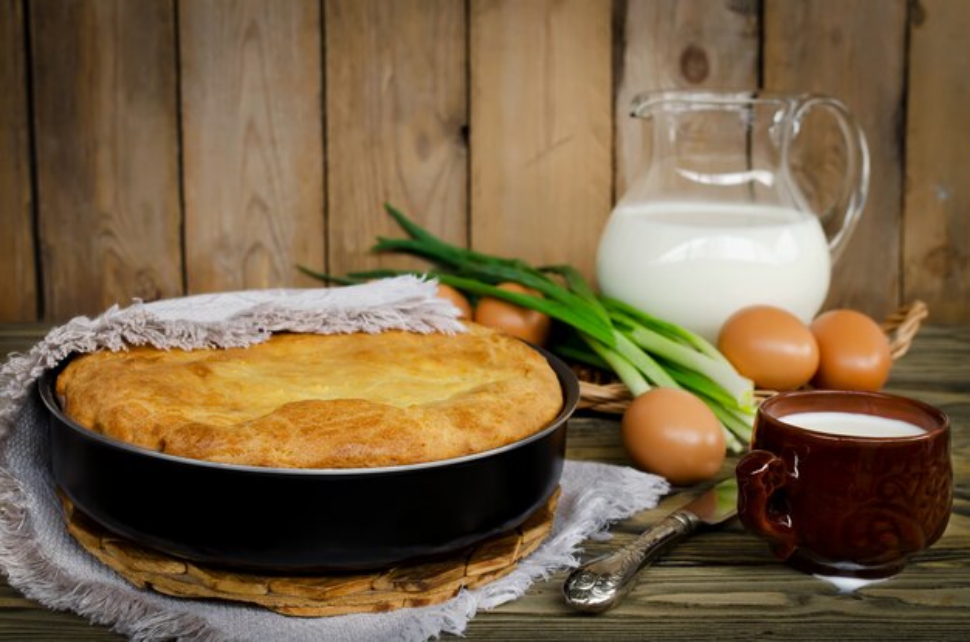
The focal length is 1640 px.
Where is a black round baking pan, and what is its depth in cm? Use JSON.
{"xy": [302, 500], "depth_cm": 70.3}
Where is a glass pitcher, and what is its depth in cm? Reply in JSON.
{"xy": [727, 211], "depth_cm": 108.4}
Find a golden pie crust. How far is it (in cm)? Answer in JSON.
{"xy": [318, 399], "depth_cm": 77.3}
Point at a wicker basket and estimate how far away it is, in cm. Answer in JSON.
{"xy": [620, 394], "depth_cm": 101.1}
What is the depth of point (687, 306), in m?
1.07
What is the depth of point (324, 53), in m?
1.28
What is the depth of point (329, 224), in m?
1.31
